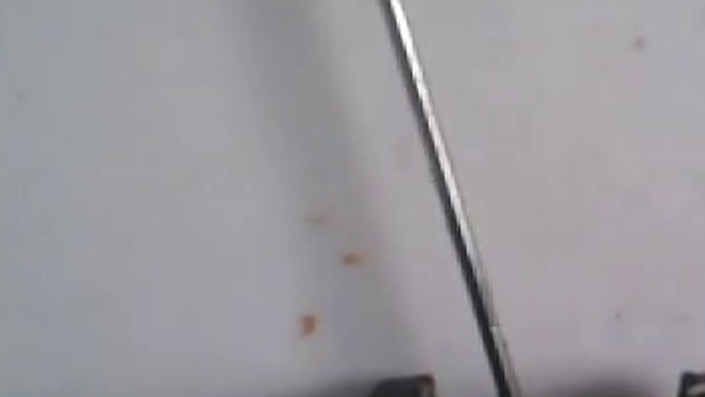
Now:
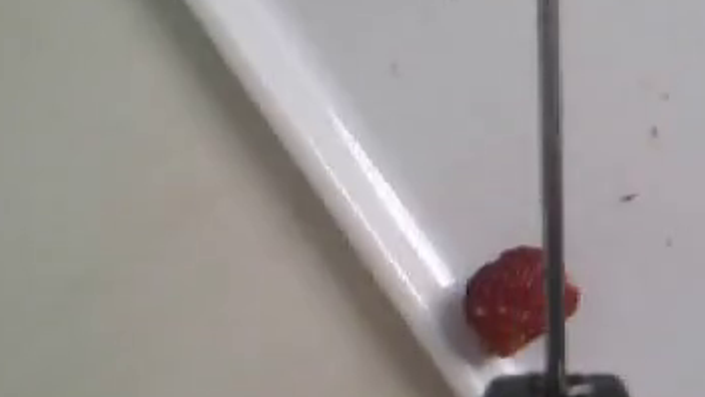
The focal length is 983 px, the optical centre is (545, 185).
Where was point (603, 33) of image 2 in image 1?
[257, 91]
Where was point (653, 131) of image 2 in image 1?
[306, 321]
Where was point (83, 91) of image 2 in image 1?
out of view
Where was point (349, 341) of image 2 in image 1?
out of view
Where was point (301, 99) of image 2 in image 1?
out of view
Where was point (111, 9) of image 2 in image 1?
out of view
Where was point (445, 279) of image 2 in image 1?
out of view
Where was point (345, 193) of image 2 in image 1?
out of view
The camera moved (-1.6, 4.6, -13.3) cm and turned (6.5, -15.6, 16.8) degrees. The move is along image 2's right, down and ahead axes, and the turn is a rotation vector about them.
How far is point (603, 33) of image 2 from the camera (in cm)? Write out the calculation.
Same point in image 1: (257, 91)
Lens distortion: small
Without the rotation = (257, 91) rotated by (-6.5, 15.6, -16.8) degrees = (531, 249)
Disparity in y = 249 − 33 = 216 px
Pixels from centre = 249 − 185 = 64 px
Depth = (focal length × move down − pixels from centre × move ahead) / disparity = (983 × 4.6 − 64 × (-13.3)) / 216 = (4521.8 − (-851.2)) / 216 = 5373 / 216 = 24.9 cm
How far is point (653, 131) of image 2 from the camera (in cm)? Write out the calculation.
Same point in image 1: (306, 321)
Lens distortion: small
Without the rotation = (306, 321) rotated by (-6.5, 15.6, -16.8) degrees = (638, 457)
Disparity in y = 457 − 131 = 326 px
Pixels from centre = 457 − 185 = 272 px
Depth = (focal length × move down − pixels from centre × move ahead) / disparity = (983 × 4.6 − 272 × (-13.3)) / 326 = (4521.8 − (-3617.6)) / 326 = 8139.4 / 326 = 25.0 cm
